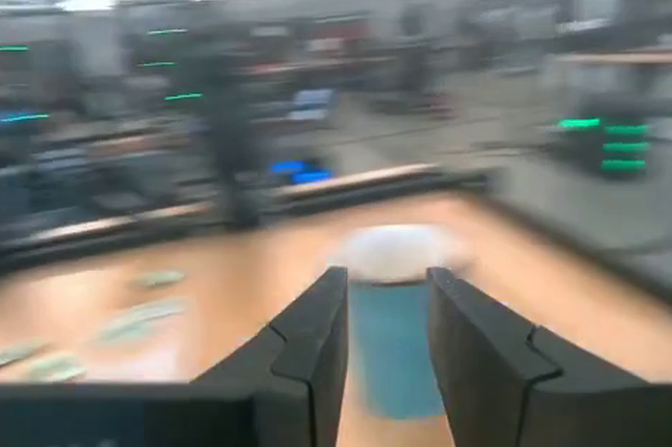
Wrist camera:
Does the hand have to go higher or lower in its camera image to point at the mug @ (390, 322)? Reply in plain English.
In the camera picture, the jaws need to travel toward the mug @ (390, 322) by going down.
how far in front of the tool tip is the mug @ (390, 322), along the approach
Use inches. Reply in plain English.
Depth-wise, along the approach, the mug @ (390, 322) lies in front of the fingers by 6.1 inches.
